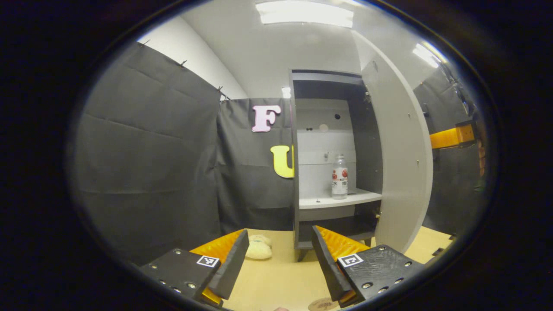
Find the real distance, not the image one, between the spot at pixel [378, 174] and the spot at pixel [243, 199].
A. 213.8 cm
B. 130.5 cm
C. 79.7 cm
Answer:
B
Give me the depth of the spot at pixel [298, 133].
A. 48.8 cm
B. 87.3 cm
Answer:
B
How far does the spot at pixel [378, 174] lie from the point of view of this shot?
A. 54.2 cm
B. 33.2 cm
C. 88.4 cm
D. 20.4 cm
Answer:
A
